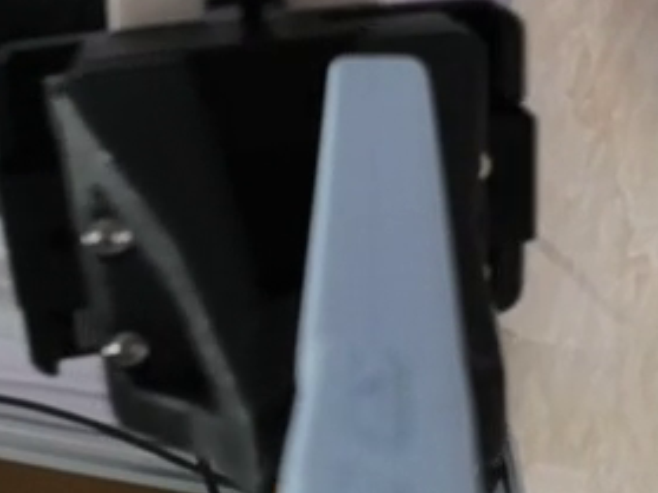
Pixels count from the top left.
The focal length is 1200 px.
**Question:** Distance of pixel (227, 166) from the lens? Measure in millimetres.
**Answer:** Maybe 178 mm.

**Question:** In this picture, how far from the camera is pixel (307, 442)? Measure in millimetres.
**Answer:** It's roughly 73 mm from the lens.

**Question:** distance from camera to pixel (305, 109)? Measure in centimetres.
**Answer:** The depth is 19 cm.

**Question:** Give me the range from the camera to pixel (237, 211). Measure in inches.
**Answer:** Approximately 7 in.

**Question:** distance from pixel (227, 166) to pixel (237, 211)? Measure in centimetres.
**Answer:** It's about 1 cm.

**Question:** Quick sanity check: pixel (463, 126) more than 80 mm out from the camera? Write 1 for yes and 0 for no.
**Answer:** 1

